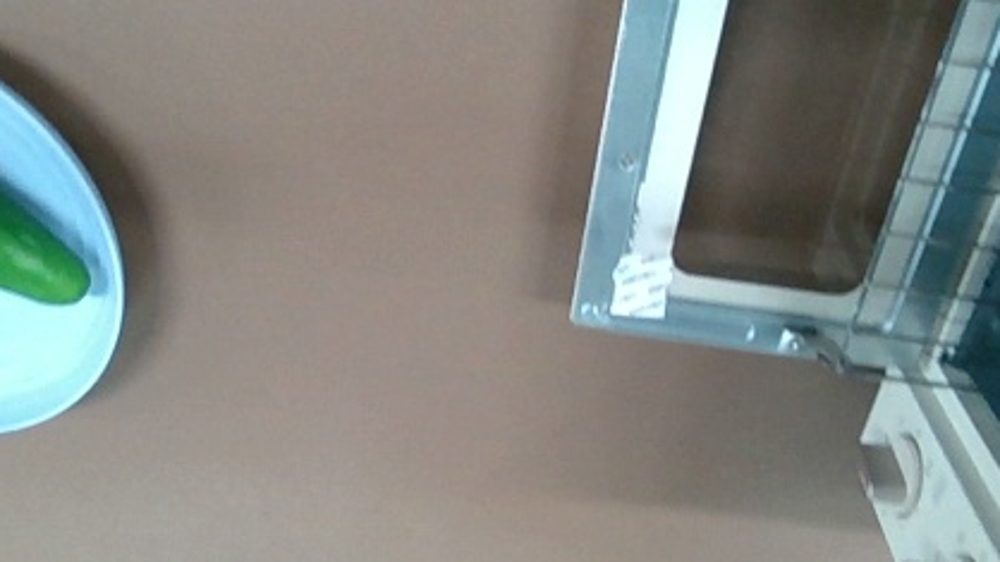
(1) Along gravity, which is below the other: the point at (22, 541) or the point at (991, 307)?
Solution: It's the point at (22, 541).
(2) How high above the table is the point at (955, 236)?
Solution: Its height is 4cm.
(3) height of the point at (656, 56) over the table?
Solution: Its height is 3cm.
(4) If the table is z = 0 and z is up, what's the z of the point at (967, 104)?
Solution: Its height is 4cm.
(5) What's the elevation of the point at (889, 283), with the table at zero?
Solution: Its height is 4cm.
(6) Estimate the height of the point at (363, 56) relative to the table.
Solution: Its height is 0cm.
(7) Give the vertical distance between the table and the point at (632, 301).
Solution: Its height is 4cm.
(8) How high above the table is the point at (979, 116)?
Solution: Its height is 4cm.
